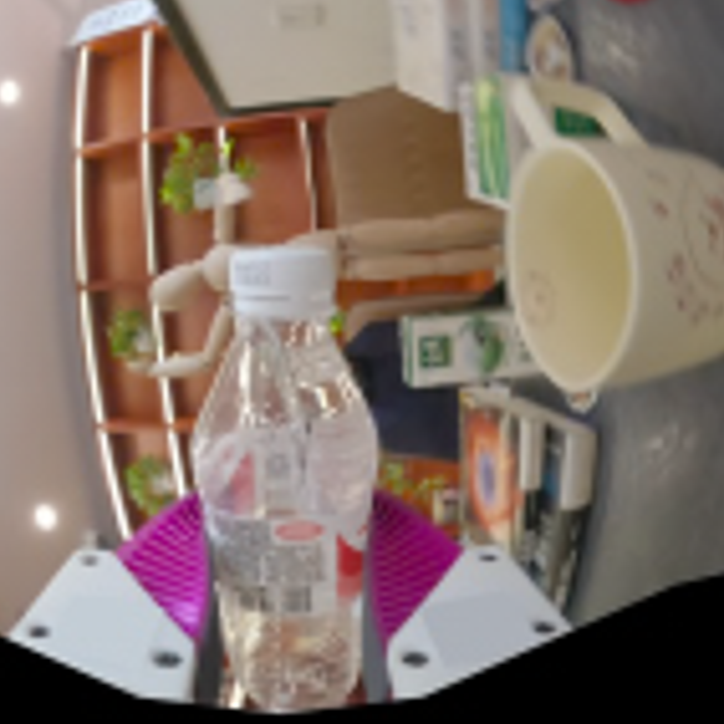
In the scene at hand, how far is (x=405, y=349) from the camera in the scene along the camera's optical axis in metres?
0.357

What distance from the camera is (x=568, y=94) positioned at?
0.153 m

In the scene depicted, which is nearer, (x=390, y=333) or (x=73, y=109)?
(x=390, y=333)

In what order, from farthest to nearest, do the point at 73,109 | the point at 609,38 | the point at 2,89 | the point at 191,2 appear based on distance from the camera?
the point at 73,109 > the point at 2,89 > the point at 191,2 > the point at 609,38

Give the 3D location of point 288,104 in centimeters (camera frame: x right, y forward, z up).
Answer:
(-18.8, 110.7, 72.9)

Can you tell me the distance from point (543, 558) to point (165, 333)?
88.94 inches

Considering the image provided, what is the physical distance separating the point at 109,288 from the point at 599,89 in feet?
8.131

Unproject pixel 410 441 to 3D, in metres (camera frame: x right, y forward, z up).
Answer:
(0.114, 1.008, -0.180)

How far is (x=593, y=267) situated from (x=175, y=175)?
222.2 centimetres

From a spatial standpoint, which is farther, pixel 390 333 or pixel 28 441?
pixel 28 441

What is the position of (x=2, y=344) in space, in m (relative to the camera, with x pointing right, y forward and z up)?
(-1.622, 1.555, 0.034)

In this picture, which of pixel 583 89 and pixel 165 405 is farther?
pixel 165 405

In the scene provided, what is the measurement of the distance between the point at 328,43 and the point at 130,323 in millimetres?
1822

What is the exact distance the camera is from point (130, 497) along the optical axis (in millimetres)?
2437

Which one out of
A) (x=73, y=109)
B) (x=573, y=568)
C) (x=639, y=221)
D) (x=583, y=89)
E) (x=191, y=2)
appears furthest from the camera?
(x=73, y=109)

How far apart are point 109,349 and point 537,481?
8.363 ft

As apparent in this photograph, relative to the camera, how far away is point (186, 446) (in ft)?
7.729

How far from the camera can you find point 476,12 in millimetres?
253

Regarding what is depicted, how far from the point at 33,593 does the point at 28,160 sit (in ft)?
7.491

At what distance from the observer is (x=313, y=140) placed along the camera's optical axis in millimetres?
2201

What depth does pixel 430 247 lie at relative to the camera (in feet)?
1.083

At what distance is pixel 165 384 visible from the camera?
2.213 metres

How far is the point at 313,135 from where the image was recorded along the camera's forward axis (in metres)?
2.195
